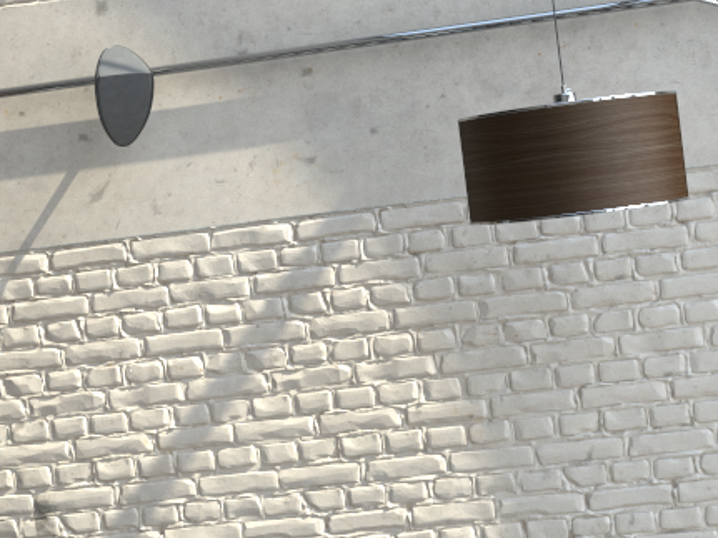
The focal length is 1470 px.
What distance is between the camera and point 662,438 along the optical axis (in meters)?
4.51

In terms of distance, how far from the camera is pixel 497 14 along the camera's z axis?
448 cm

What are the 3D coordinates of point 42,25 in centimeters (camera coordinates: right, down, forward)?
(-101, -78, 467)

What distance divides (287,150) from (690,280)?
1296 millimetres

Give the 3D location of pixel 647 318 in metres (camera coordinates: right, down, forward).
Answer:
(0.87, 0.15, 4.49)

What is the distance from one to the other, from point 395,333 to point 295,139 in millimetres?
684

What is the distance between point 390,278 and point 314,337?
12.0 inches

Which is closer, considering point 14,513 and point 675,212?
point 675,212

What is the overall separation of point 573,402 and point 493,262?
19.4 inches

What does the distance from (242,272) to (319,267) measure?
0.80 ft

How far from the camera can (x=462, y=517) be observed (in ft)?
15.1

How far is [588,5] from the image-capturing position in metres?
4.40

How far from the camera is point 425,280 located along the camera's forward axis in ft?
15.0

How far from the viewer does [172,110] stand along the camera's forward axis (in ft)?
15.2

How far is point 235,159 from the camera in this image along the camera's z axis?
15.2 ft

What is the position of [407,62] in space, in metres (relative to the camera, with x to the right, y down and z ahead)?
(0.15, -0.64, 4.53)

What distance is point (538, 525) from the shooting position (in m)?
4.58

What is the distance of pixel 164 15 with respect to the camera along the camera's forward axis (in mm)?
4619

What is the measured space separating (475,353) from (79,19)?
64.5 inches
